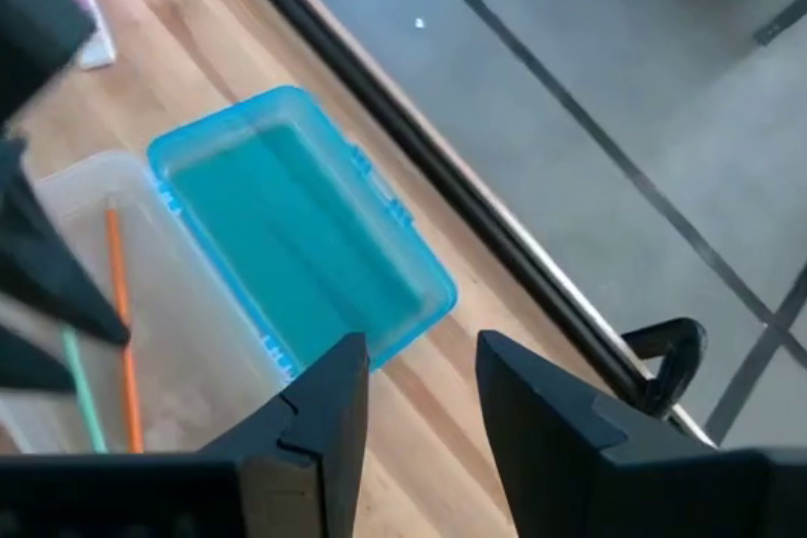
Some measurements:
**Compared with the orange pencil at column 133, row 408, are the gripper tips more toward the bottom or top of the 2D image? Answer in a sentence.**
The gripper tips are nearer the top of the 2D image than the orange pencil at column 133, row 408.

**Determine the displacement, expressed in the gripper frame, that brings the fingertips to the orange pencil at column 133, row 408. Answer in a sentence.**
Move 16.2 cm left, 12.9 cm down and 15.3 cm forward.

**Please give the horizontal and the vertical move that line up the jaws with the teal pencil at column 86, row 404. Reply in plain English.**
18.8 cm left and 12.4 cm down to line up with the teal pencil at column 86, row 404.

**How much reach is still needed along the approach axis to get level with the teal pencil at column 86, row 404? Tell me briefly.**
15.1 cm or so.

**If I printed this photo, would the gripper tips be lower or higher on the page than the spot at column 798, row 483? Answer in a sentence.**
In the photo, the gripper tips appear higher than the spot at column 798, row 483.

